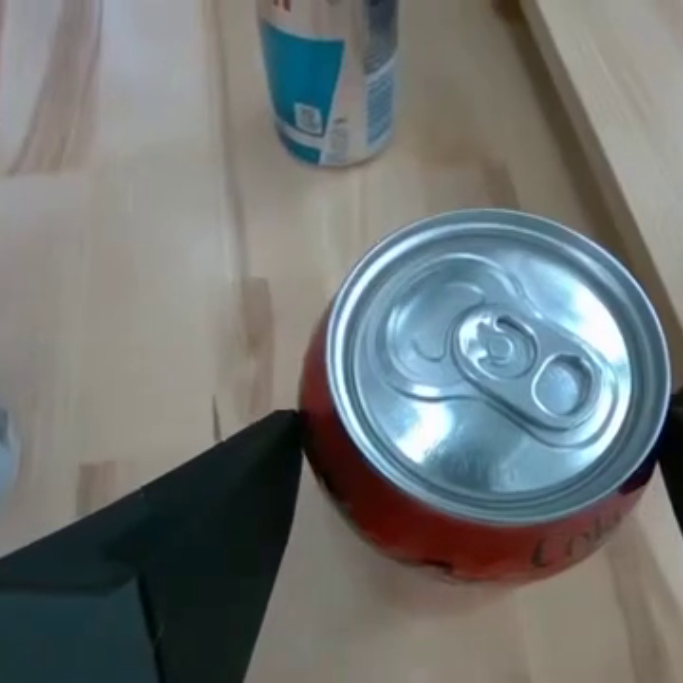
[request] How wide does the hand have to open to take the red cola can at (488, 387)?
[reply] About 5.6 cm
